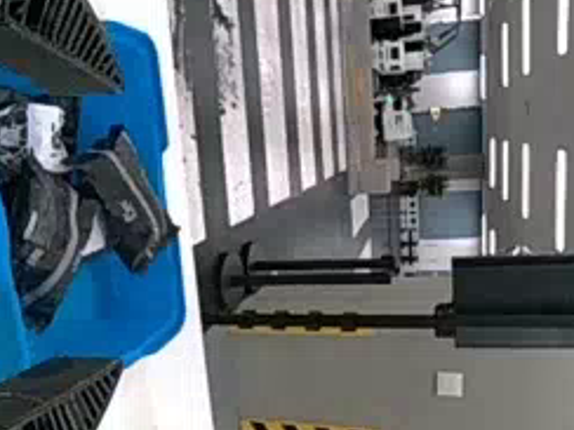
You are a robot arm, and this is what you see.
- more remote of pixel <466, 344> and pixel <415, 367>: pixel <415, 367>
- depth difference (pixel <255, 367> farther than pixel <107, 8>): 220 centimetres
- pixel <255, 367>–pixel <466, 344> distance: 132 centimetres
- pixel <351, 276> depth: 259 centimetres
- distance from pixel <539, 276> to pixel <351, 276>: 104 centimetres
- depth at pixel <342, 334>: 263 centimetres
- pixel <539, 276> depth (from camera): 170 centimetres
